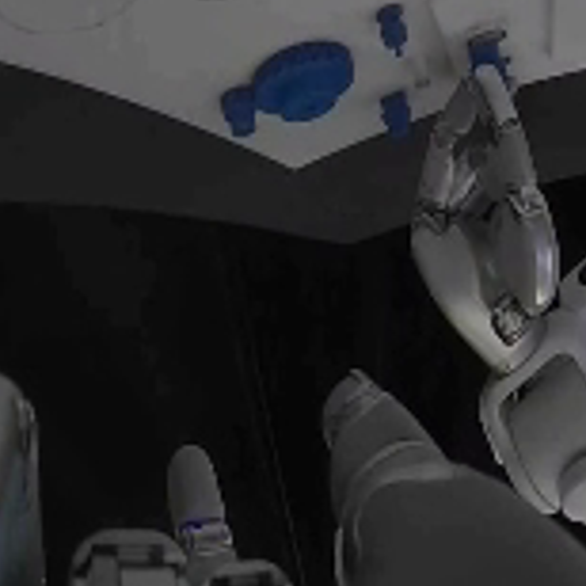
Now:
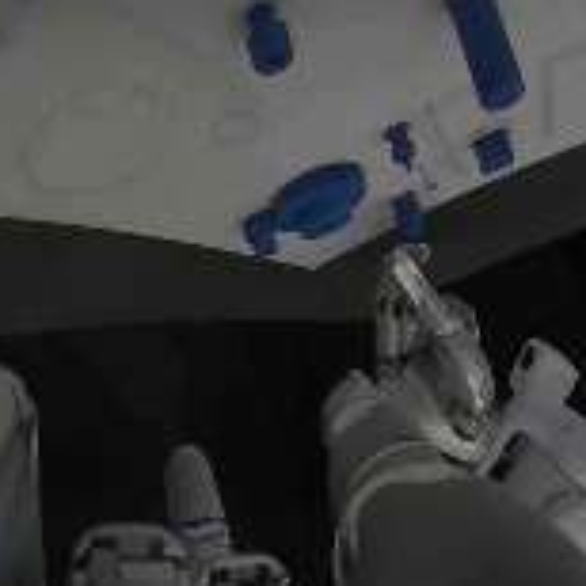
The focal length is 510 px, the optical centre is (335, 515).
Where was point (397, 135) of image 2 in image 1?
[388, 17]
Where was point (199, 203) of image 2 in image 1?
[176, 66]
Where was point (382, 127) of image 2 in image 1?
[373, 6]
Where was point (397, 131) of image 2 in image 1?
[389, 13]
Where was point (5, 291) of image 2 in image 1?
out of view
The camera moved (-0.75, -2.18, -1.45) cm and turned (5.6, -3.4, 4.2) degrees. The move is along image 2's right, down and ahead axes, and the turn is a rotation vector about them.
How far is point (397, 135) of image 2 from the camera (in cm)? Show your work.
Match in image 1: (388, 17)
Lens distortion: too large to triangulate
Estimated depth ≈ 25.2 cm
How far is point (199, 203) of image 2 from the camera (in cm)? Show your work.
Match in image 1: (176, 66)
Lens distortion: too large to triangulate
Estimated depth ≈ 25.8 cm
